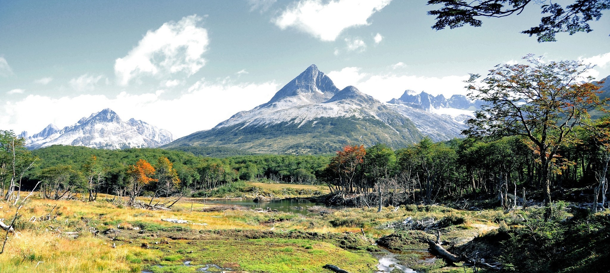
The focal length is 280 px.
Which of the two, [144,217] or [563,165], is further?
[144,217]

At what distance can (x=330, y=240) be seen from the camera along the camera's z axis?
2302cm

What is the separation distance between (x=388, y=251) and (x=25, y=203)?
35.6m

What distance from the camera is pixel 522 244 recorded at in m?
12.9

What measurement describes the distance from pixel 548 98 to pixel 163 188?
243ft

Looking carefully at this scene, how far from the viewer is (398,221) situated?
31.0 m

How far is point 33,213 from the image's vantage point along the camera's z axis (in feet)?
79.6

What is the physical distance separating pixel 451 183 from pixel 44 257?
7811 centimetres

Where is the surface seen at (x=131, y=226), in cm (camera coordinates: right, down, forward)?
(-1594, 829, 2538)

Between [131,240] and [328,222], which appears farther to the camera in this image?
[328,222]

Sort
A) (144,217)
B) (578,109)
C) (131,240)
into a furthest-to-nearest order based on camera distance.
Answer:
(144,217) → (131,240) → (578,109)

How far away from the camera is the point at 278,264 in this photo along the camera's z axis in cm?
1465

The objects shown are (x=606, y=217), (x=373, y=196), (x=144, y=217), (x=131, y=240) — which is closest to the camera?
(x=606, y=217)

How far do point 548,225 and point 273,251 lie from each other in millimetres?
14767

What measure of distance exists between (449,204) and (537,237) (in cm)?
4208

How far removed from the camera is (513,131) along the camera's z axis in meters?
17.2

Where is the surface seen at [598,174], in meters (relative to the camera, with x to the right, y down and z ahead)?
(32.36, 4.20, 30.42)

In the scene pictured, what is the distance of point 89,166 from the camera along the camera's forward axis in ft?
212

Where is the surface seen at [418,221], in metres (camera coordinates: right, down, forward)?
(12.01, 8.95, 29.12)

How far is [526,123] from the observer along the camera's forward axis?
651 inches

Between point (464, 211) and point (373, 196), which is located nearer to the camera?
point (464, 211)

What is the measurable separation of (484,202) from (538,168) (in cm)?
1800

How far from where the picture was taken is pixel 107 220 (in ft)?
92.4
